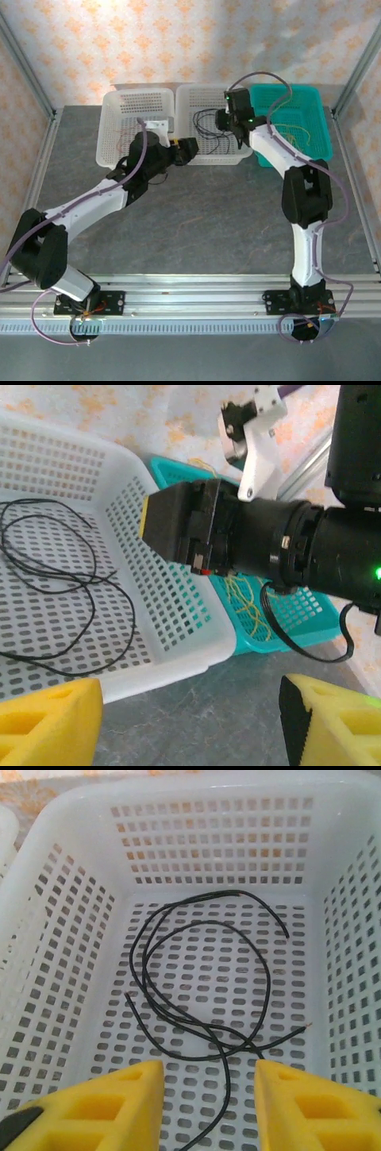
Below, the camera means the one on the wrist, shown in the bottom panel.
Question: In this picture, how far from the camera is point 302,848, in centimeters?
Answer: about 25.3 cm

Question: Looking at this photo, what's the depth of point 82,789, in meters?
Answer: about 0.255 m

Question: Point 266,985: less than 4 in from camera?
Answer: no

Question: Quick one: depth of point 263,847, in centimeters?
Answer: about 26.1 cm

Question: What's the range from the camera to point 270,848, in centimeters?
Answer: about 25.9 cm

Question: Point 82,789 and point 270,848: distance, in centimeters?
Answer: about 16.2 cm

